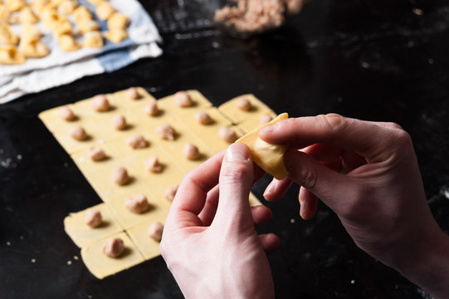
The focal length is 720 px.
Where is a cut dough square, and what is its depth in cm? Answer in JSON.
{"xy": [266, 150], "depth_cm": 46.4}
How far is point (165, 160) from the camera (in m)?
0.694
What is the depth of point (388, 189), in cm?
47.0
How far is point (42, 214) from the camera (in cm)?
63.1
